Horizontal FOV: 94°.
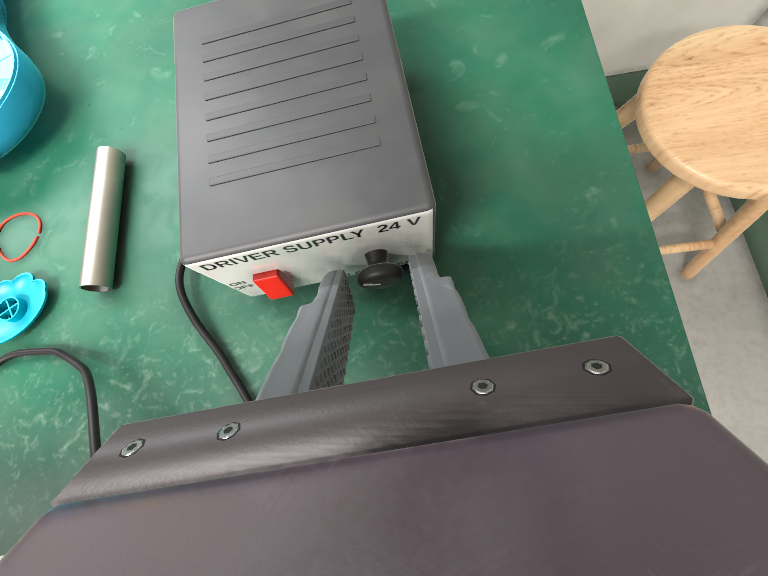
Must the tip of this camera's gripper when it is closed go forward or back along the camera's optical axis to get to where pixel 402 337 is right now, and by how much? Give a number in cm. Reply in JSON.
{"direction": "forward", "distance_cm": 1.9}

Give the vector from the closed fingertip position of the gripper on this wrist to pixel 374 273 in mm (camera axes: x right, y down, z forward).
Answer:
(-3, -4, -17)

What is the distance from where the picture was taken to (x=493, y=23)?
0.251m

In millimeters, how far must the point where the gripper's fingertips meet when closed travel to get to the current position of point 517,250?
85

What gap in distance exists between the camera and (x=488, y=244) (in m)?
0.212

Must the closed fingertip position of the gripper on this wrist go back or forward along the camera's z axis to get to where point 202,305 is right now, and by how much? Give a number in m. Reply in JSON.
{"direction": "forward", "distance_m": 0.040}

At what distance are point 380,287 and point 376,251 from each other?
0.065 ft

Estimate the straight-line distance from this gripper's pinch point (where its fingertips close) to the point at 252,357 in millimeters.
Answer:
93

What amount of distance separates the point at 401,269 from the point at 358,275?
0.070ft

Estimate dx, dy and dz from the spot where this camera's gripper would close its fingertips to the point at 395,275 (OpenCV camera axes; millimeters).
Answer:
(7, -4, -14)

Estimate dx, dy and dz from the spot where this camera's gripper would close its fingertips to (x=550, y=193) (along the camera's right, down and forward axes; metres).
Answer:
(0.102, -0.054, 0.029)

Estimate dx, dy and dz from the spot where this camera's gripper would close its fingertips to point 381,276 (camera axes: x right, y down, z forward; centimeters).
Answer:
(0.0, -0.3, -1.6)

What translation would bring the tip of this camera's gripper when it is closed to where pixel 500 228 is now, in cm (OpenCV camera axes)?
(7.1, -3.3, 2.8)

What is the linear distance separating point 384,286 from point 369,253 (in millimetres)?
19

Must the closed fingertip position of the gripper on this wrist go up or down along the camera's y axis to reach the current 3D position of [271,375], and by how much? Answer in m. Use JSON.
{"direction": "down", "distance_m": 0.028}

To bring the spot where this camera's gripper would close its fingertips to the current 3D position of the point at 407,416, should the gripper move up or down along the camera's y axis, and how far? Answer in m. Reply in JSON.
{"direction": "down", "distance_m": 0.026}

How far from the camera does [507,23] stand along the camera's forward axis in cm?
24.9

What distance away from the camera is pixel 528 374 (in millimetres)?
67

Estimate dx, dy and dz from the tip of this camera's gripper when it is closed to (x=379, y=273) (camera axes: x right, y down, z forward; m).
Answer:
(-0.001, -0.004, -0.017)

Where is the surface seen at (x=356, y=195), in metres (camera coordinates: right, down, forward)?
(-0.012, -0.039, 0.152)
